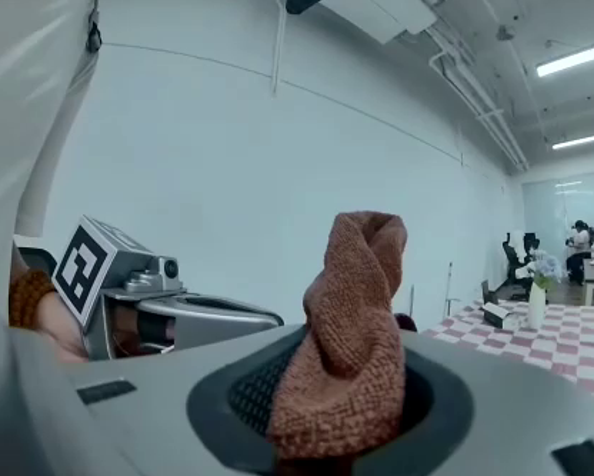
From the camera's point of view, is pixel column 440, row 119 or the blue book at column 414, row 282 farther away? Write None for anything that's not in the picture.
None
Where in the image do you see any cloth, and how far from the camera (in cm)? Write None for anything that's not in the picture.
column 350, row 336, 8 centimetres
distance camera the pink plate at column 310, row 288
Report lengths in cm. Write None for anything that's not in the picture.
None
